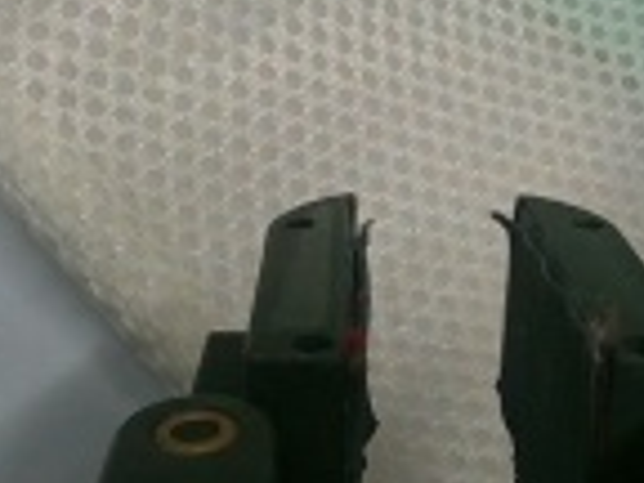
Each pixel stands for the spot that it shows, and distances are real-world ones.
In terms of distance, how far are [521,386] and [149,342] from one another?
5.7 centimetres

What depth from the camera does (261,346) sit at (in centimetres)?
7.9

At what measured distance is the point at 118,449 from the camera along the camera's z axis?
7.1cm

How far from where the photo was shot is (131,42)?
142mm

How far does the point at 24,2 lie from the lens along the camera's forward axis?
0.466 ft

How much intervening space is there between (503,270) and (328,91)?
0.125ft

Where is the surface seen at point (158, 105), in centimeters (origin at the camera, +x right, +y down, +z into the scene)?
(-2.3, -2.0, 14.0)

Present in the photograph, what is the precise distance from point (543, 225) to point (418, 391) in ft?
0.141

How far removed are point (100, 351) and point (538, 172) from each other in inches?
2.69

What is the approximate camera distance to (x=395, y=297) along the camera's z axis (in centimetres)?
12.9

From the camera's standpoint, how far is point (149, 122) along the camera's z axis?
0.457 feet

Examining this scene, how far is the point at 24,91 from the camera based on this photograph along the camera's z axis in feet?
0.448

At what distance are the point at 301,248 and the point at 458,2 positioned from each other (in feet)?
0.261

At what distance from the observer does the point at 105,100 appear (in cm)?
13.9

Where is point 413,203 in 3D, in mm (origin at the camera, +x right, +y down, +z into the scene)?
(13, -5, 141)

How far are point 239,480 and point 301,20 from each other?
0.318 ft

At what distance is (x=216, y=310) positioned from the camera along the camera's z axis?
5.14 inches

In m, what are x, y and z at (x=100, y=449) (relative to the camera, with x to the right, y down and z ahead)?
(-0.029, 0.027, 0.127)
